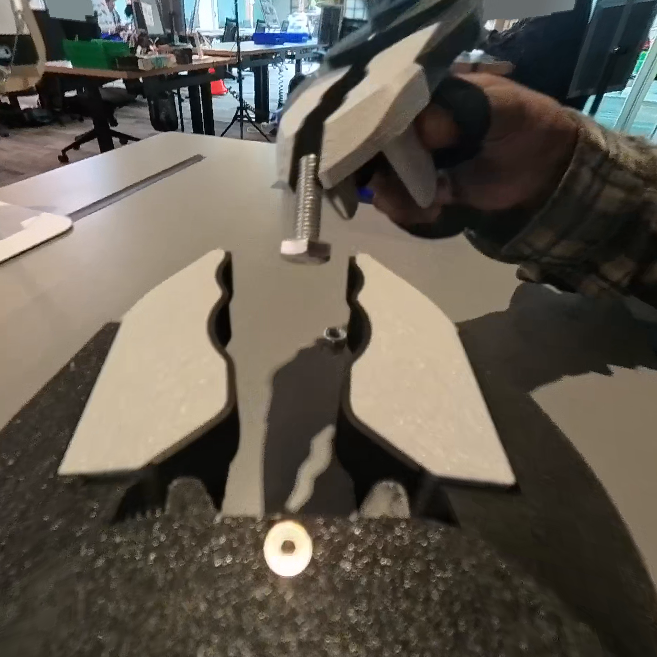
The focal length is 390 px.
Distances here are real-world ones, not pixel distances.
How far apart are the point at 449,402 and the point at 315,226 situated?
0.076m

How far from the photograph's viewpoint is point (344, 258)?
40.2cm

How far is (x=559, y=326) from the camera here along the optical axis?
34.4 cm

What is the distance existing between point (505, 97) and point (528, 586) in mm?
222

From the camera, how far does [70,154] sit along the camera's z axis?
285.0 cm

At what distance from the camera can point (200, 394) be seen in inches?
2.92

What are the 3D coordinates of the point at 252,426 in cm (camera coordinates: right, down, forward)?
(-4.8, 5.8, 23.8)

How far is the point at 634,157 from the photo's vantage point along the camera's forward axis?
0.863 feet

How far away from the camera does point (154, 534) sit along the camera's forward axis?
52 mm

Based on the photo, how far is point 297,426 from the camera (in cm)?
24.2

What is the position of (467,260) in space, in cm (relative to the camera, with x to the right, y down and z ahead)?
(14.5, -7.6, 42.1)

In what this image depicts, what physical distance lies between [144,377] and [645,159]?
0.334 meters

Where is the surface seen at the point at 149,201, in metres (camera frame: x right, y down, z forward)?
(-0.243, -0.172, 0.481)

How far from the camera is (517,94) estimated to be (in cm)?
20.7

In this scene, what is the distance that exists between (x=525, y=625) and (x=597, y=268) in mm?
313

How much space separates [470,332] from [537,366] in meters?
0.051

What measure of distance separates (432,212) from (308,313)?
136 millimetres

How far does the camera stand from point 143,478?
62 mm
